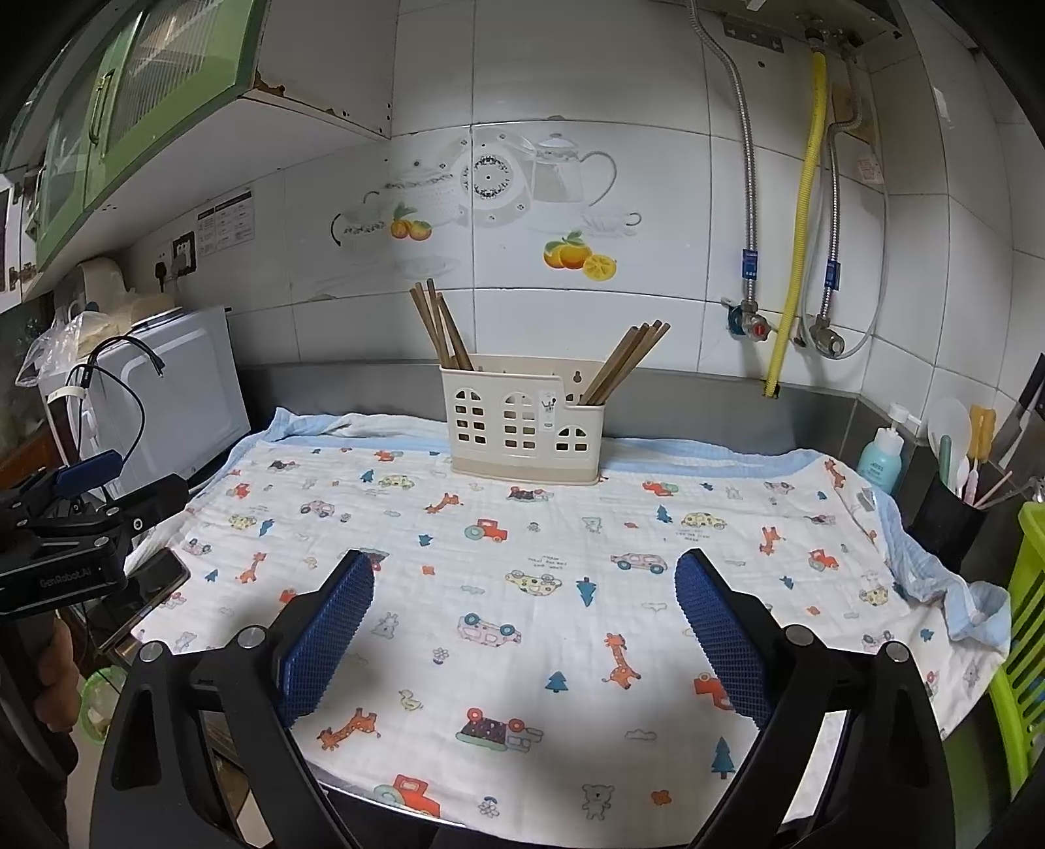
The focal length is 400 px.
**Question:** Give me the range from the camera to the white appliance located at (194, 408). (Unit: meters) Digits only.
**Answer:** 0.480

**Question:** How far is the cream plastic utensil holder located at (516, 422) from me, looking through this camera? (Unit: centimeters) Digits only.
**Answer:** 46.9

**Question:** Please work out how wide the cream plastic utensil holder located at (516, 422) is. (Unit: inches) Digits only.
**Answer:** 7.4

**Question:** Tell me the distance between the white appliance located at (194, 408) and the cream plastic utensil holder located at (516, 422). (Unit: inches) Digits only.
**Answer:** 20.2

